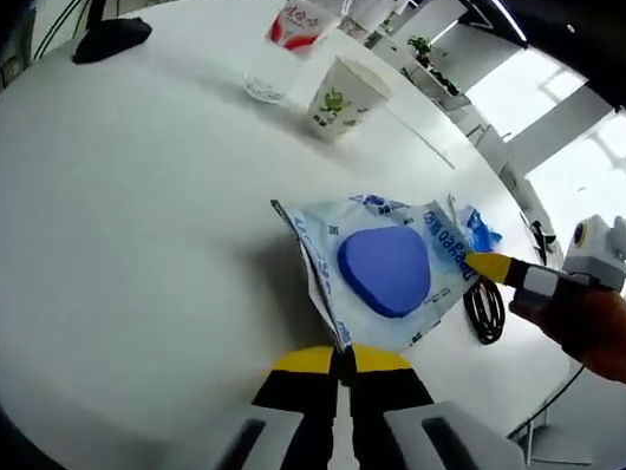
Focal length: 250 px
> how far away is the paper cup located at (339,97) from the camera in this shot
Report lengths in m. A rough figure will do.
Around 0.21 m
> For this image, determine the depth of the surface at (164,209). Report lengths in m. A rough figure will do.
Around 0.13 m
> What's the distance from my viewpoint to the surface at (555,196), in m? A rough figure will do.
Around 1.67 m
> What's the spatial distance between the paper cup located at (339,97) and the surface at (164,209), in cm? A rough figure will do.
Around 18 cm
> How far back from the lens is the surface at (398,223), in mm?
Around 220 mm
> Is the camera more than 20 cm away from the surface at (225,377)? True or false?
False
